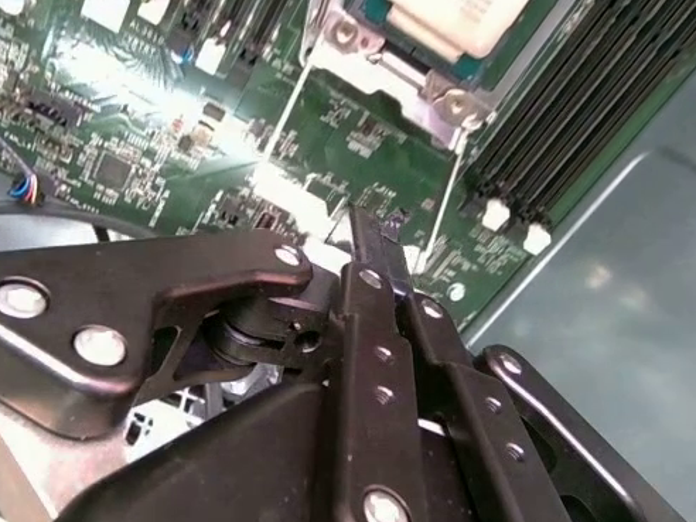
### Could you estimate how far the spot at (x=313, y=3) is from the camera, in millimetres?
Around 184 millimetres.

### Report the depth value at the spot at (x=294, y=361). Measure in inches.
Estimated at 4.4 inches.

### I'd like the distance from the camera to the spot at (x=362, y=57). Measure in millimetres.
Looks like 189 millimetres.

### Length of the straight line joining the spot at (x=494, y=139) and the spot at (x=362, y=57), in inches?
About 2.3 inches.

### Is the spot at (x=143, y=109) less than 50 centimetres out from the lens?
yes

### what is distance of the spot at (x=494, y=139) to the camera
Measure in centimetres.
Its depth is about 21.1 centimetres.

